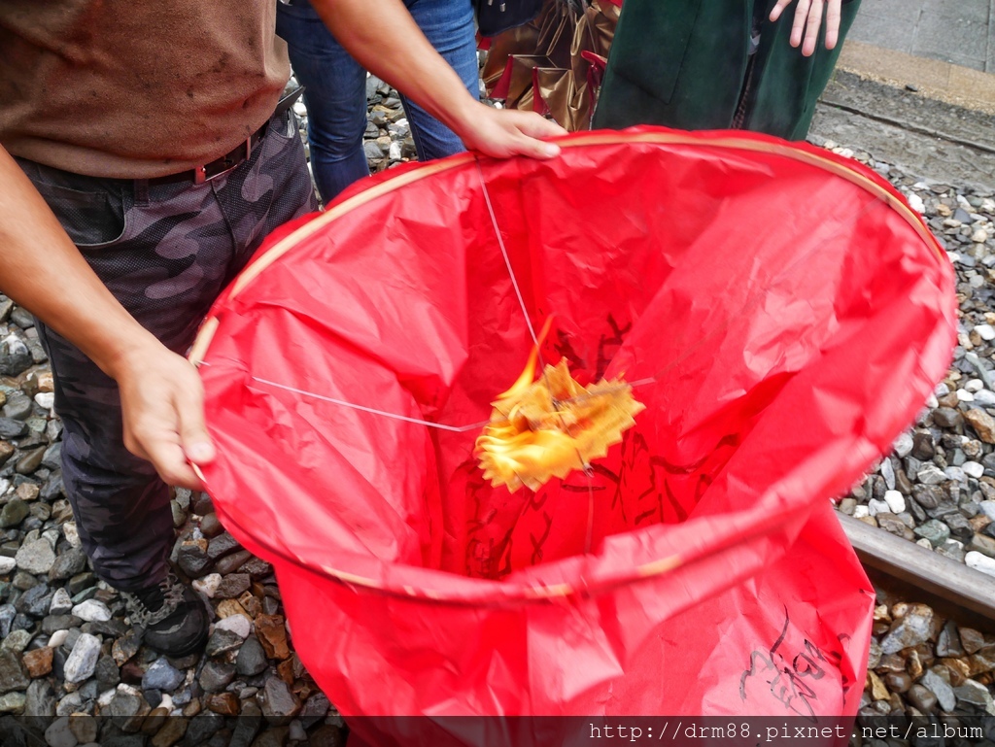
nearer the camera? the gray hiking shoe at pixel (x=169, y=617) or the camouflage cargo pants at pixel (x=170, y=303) the camouflage cargo pants
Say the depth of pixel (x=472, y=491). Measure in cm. 175.6 centimeters
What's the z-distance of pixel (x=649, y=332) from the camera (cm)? 166.7 centimeters
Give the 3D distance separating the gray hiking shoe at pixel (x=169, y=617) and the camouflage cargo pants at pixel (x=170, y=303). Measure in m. 0.753 meters
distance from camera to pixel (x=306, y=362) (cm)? 137.0 centimeters
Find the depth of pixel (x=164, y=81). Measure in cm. 121.0 centimeters
